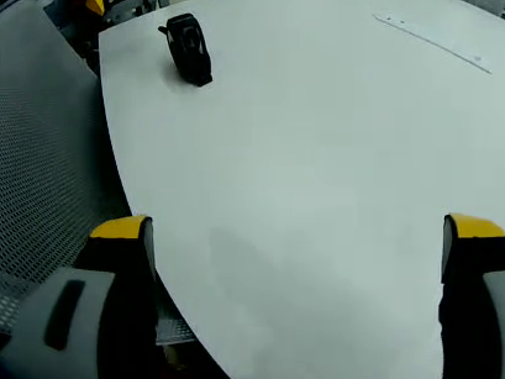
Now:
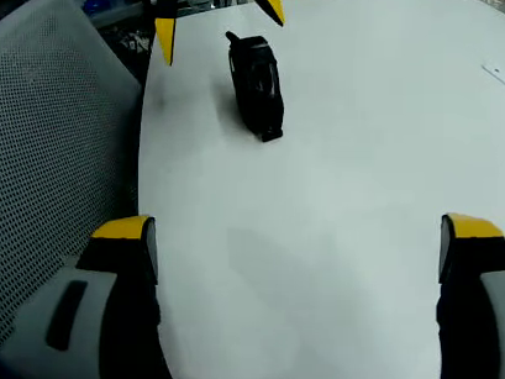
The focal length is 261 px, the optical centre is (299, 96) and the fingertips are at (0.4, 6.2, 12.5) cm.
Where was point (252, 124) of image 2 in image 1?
[189, 77]
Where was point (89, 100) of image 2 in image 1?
[59, 87]
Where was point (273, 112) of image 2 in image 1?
[203, 64]
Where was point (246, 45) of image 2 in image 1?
[176, 19]
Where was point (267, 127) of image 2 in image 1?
[200, 76]
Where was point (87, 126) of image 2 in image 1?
[59, 108]
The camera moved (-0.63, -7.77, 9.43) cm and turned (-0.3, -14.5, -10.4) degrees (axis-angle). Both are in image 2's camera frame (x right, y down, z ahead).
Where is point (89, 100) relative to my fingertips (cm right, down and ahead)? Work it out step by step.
Match in image 1: (59, 87)
Lens distortion: too large to triangulate
Depth by eye ≈ 22.6 cm
Right of the camera ≈ -23.7 cm
Down from the camera ≈ 0.4 cm
Offset = (right, down, depth) - fingertips = (-23.7, 0.4, 22.6) - (0.4, 6.2, 12.5) = (-24.1, -5.8, 10.1) cm
Would the fingertips close on that exact spot? no
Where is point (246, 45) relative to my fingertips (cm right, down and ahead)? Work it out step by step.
Match in image 1: (176, 19)
Lens distortion: too large to triangulate
Depth by eye ≈ 26.8 cm
Right of the camera ≈ -5.6 cm
Down from the camera ≈ -5.5 cm
Offset = (right, down, depth) - fingertips = (-5.6, -5.5, 26.8) - (0.4, 6.2, 12.5) = (-6.0, -11.7, 14.3) cm
Would the fingertips close on that exact spot? no
